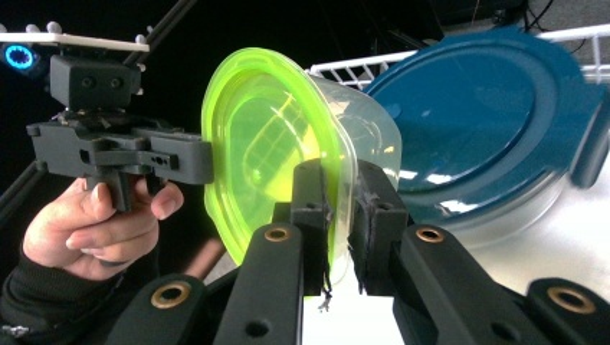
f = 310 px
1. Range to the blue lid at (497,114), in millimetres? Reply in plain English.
Along the camera's viewing axis, the blue lid at (497,114) is 165 mm out.
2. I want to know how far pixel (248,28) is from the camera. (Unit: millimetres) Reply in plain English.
The distance from the camera to pixel (248,28) is 1179 mm.
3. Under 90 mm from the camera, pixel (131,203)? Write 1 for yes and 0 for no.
0
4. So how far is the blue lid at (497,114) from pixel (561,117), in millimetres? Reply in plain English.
Going straight from the blue lid at (497,114) to pixel (561,117) covers 28 mm.
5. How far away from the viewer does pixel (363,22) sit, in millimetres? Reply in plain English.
From the look of it, pixel (363,22) is 1525 mm from the camera.
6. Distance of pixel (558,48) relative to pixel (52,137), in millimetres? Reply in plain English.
distance from pixel (52,137) to pixel (558,48) is roughly 290 mm
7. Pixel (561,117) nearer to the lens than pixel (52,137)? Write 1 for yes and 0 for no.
1
